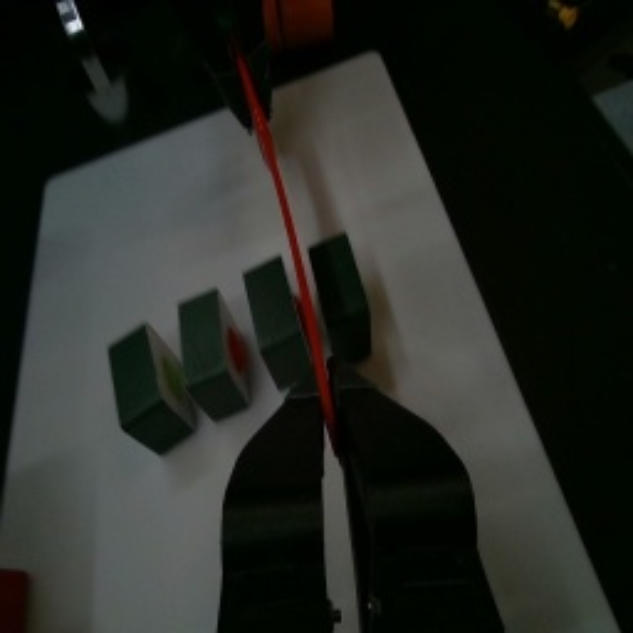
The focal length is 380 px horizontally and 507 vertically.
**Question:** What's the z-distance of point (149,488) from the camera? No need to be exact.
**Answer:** About 16 cm

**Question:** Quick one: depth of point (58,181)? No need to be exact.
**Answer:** About 24 cm

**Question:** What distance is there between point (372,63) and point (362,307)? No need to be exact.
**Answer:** About 15 cm

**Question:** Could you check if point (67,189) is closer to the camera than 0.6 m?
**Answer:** Yes

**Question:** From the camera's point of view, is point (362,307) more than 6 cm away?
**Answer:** Yes

